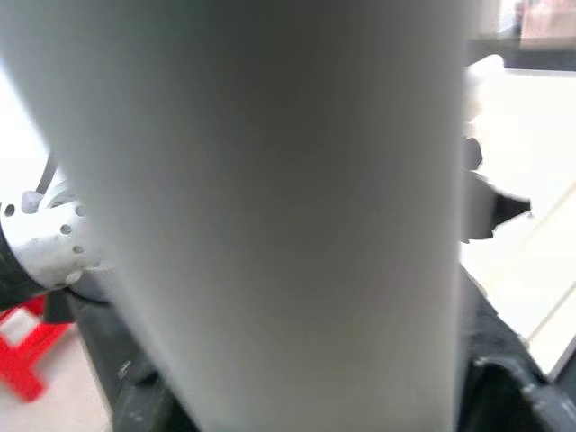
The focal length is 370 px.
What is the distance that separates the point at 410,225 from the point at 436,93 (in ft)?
0.057

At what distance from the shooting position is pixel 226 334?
0.183ft

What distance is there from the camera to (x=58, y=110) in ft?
0.146

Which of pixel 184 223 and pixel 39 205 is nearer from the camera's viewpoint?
pixel 184 223

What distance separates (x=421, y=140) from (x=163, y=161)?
32mm

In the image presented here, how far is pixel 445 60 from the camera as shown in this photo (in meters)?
0.042

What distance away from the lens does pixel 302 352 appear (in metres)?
0.056

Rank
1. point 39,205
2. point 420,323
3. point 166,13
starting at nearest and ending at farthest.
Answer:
1. point 166,13
2. point 420,323
3. point 39,205

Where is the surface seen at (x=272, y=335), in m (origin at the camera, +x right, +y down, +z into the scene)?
(-0.003, 0.018, 0.055)

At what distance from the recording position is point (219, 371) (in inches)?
2.40

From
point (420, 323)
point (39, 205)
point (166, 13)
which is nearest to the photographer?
point (166, 13)

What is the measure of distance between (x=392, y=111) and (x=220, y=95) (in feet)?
0.067

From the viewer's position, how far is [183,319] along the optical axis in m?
0.057

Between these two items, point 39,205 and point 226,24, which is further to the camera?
point 39,205

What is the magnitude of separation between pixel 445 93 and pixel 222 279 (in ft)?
0.123

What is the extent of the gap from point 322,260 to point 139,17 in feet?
0.117

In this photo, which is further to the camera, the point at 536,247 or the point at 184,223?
the point at 536,247

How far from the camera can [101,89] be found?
41mm

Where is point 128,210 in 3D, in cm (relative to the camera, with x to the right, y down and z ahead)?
(-2.2, 0.0, 5.0)

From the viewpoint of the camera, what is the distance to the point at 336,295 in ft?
0.171

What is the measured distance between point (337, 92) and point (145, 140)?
2.4 centimetres

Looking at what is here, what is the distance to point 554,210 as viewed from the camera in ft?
0.950

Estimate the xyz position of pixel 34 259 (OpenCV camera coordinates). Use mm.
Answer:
(-140, 26, 198)
